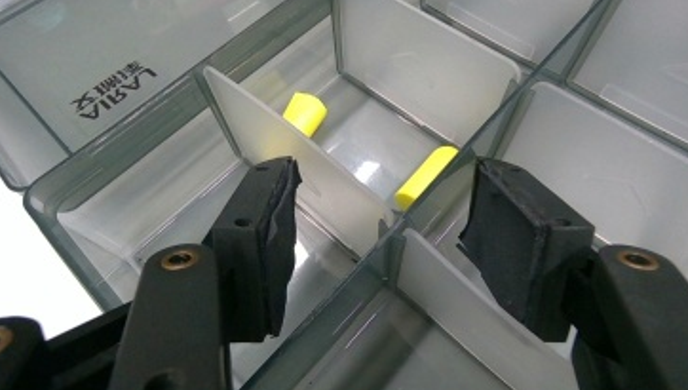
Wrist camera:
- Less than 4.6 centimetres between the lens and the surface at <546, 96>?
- No
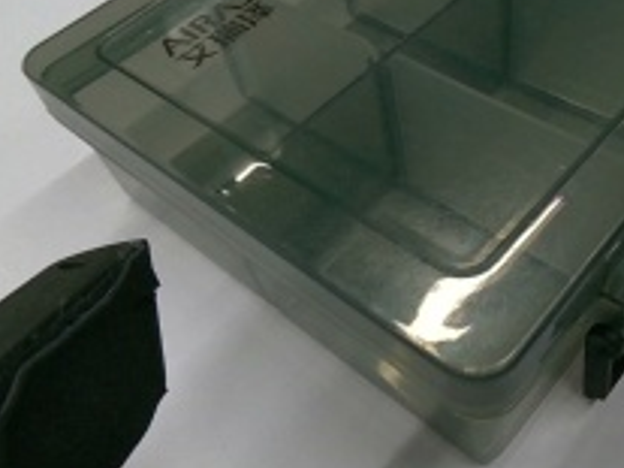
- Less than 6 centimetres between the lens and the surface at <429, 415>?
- No
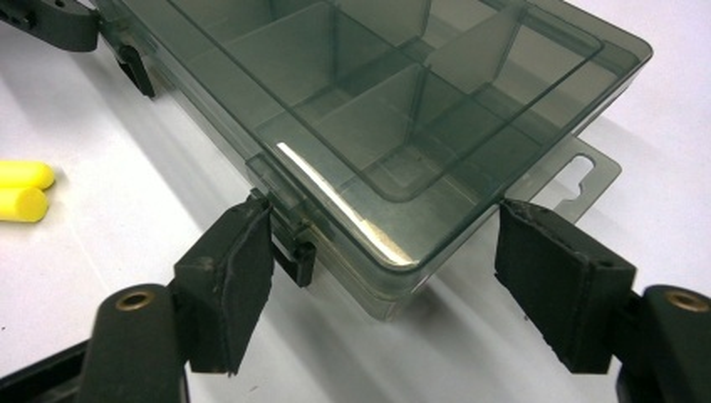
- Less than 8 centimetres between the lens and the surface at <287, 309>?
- No
